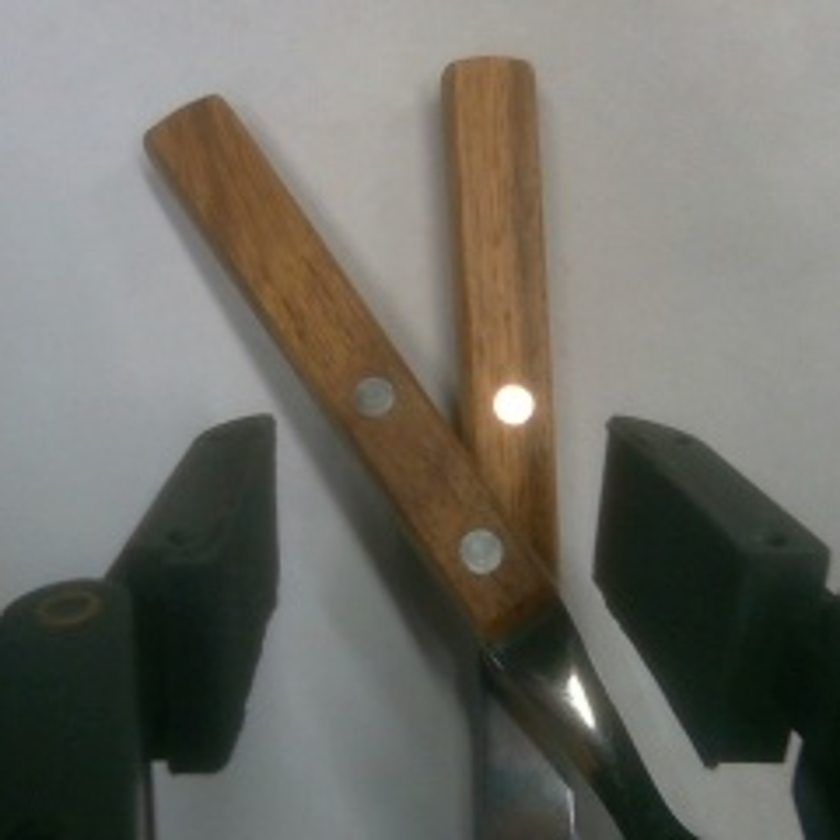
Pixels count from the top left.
What's the minimum gripper opening that fits around the knife handle at (x=313, y=309)? -> Approx. 14 mm
Tell me the distance from the camera to the knife handle at (x=313, y=309). -> Approx. 116 mm
What length does the knife handle at (x=313, y=309) have? -> Approx. 97 mm
